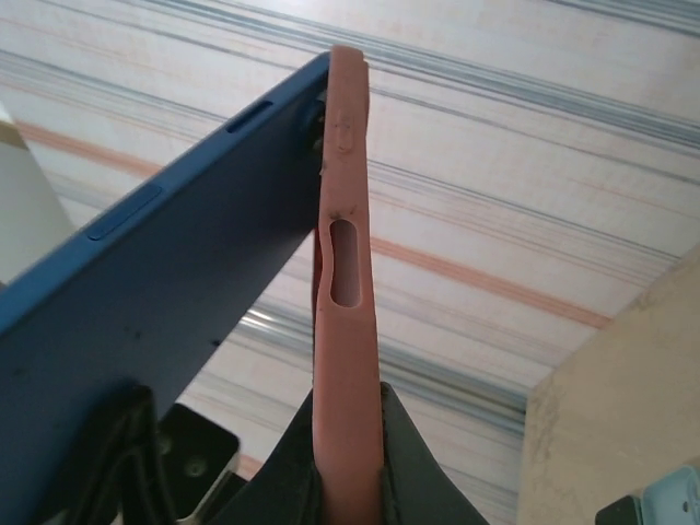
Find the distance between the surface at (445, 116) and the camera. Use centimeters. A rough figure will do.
Approx. 43 centimeters
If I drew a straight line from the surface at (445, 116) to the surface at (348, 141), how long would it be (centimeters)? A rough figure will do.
Approx. 36 centimeters
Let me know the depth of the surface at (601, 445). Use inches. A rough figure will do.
Approx. 19 inches
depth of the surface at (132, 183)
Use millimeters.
Approx. 700 millimeters
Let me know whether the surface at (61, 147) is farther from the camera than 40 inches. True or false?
False
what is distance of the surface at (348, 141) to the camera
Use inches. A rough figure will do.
Approx. 4 inches
